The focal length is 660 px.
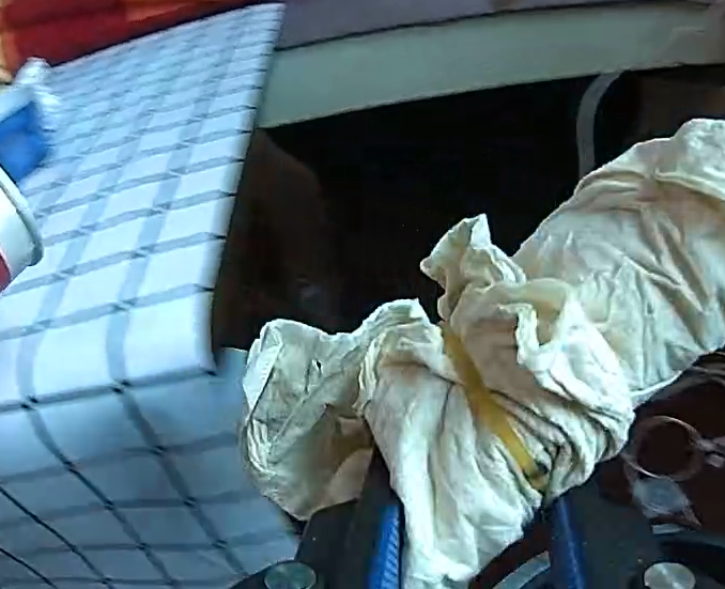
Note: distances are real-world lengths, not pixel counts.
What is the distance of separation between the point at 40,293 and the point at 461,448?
10.34 inches

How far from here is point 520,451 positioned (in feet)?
0.30

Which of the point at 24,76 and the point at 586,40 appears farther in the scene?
the point at 586,40

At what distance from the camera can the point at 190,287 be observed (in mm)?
264

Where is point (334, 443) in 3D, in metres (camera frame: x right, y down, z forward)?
(-0.006, 0.029, 0.128)

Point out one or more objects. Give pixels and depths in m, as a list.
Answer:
- crumpled yellowish tissue wad (573, 319): 0.089 m

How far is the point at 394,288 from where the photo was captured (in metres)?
0.94

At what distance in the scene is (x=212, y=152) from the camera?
1.201ft

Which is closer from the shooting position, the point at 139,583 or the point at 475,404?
the point at 475,404

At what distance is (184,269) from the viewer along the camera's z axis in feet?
0.90

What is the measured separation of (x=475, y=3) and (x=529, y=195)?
0.40 metres

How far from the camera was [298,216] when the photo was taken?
0.77 metres

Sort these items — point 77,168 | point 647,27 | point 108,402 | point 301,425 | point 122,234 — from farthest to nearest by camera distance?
point 647,27
point 77,168
point 122,234
point 108,402
point 301,425

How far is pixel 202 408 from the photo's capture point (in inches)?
9.94

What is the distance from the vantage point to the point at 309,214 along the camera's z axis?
2.565 ft

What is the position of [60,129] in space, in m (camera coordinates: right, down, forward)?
(-0.251, -0.131, 0.486)

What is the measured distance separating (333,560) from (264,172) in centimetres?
67.2

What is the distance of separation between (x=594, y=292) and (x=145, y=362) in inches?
7.59
